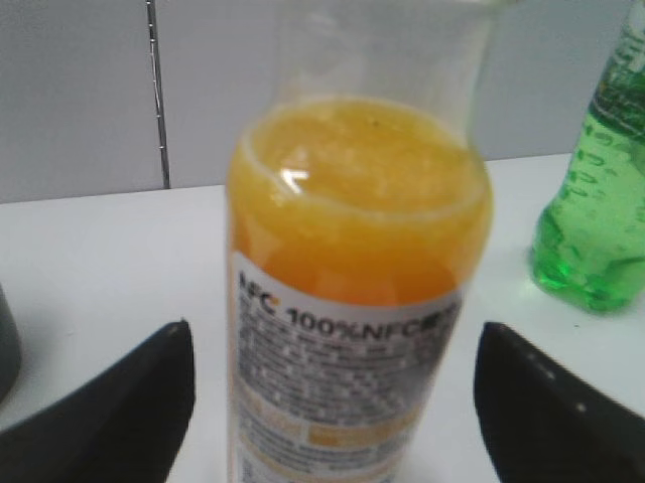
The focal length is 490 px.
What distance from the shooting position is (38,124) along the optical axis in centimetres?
26.1

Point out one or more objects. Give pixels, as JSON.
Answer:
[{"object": "juice bottle", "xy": [358, 303]}]

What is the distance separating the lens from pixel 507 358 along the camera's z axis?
0.101m

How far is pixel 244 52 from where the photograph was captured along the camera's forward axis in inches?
10.89

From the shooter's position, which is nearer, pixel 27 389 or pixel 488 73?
pixel 27 389

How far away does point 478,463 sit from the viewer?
0.579 feet

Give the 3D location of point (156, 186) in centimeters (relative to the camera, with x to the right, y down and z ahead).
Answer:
(-10.3, -2.5, 30.1)

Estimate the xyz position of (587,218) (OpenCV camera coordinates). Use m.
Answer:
(0.123, -0.004, 0.235)

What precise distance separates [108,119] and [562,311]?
0.853ft

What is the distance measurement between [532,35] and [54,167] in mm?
307

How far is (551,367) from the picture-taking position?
94 millimetres

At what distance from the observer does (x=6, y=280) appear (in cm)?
22.5

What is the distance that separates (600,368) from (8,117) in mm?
308

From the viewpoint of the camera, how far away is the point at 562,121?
1.245 ft

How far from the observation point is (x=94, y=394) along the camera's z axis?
84 mm

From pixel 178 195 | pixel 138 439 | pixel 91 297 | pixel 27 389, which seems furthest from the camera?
pixel 178 195

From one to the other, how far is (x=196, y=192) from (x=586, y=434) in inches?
10.04

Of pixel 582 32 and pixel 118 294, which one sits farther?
pixel 582 32
